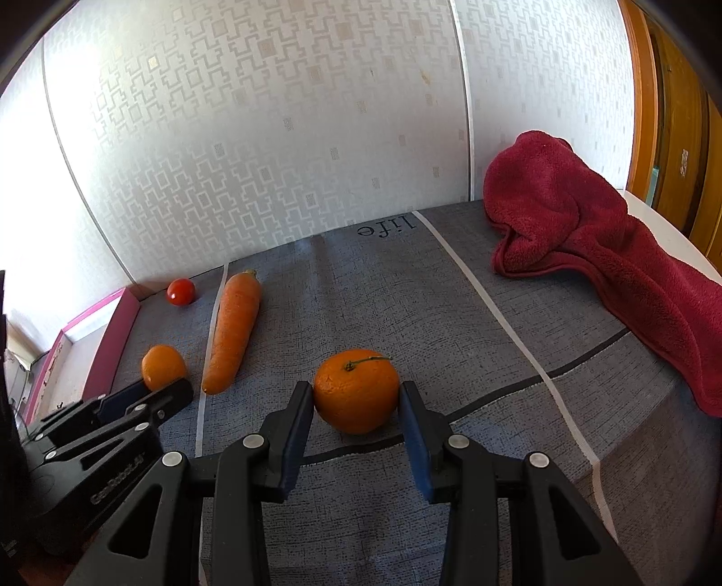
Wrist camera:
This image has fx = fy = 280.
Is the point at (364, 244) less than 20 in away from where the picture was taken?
Yes.
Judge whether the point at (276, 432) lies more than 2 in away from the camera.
Yes.
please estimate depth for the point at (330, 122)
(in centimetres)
About 18.9 cm.
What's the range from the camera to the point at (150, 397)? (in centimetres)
About 11.6 cm.
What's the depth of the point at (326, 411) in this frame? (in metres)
About 0.112 m.
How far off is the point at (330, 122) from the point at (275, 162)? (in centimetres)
About 5.7 cm.
